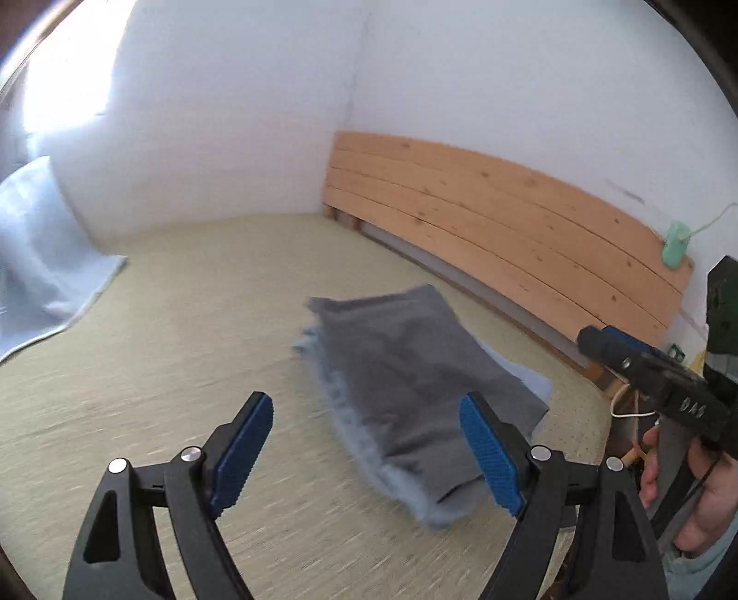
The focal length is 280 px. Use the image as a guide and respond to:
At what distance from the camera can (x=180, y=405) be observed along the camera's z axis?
357 millimetres

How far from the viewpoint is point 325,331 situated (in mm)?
356

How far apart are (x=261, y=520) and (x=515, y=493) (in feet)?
1.042

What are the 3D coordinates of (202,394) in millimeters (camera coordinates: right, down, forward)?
(-257, 120, 385)

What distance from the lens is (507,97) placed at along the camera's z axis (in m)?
0.605

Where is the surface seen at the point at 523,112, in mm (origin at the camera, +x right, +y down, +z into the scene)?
(483, -626, 590)

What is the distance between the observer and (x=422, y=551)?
257mm

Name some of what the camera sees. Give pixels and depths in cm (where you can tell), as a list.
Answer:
- mattress (184, 323): 50.8 cm
- wooden headboard (507, 221): 70.7 cm
- pale blue sheet (32, 258)
- dark grey garment (415, 378): 35.6 cm

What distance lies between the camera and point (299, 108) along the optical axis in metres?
0.978

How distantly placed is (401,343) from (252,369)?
0.261 metres

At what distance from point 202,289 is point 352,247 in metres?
0.584

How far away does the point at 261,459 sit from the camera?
327mm

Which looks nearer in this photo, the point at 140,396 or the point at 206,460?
the point at 206,460

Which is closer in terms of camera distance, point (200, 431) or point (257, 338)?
point (200, 431)

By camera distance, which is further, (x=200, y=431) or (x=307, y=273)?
(x=307, y=273)

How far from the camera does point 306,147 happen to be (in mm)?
1120

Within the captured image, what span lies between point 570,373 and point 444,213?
2.069ft

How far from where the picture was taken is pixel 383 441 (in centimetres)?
29.8
